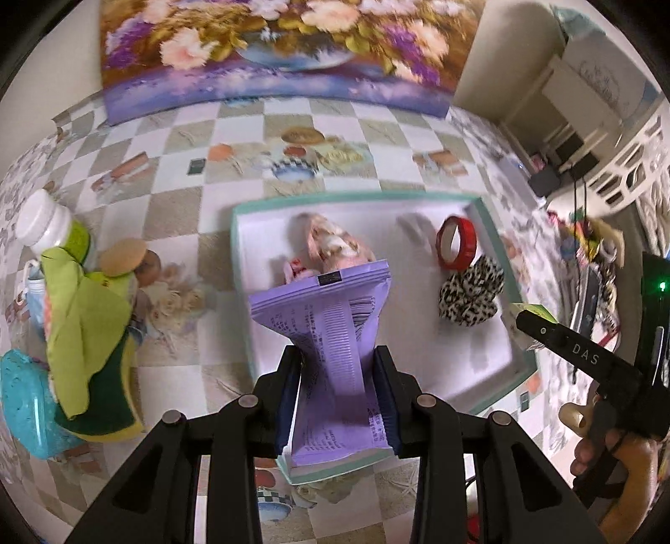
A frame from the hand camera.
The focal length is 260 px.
The additional distance from the camera to point (225, 292), beyond point (312, 322), is 11 cm.
The additional distance from the camera to point (369, 488), beyond point (269, 417), is 11 cm.
The additional distance from the camera to point (210, 121), beyond point (175, 354), is 8 cm.
The straight-line distance between point (175, 354) and point (312, 322) is 16 cm.
Looking through the camera, point (485, 129) is about 41 cm away.
The actual distance between point (369, 488) and point (269, 417) is close to 19 cm.
